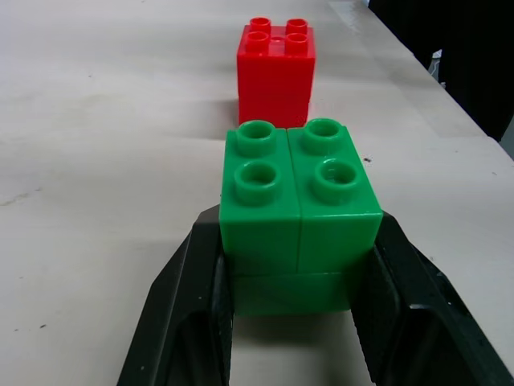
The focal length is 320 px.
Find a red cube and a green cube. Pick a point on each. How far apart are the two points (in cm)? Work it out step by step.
Red cube: pixel (275, 55), depth ≈ 11.8 cm
Green cube: pixel (341, 212), depth ≈ 6.4 cm
Offset in the image plane ≈ 5.7 cm
Depth offset = 11.8 - 6.4 = 5.4 cm
Total distance = sqrt(offset in the image plane^2 + depth offset^2) = sqrt(5.7^2 + 5.4^2) = 7.9 cm
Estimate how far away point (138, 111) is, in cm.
15.1
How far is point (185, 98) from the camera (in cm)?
15.9
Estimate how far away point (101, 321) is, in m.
0.084
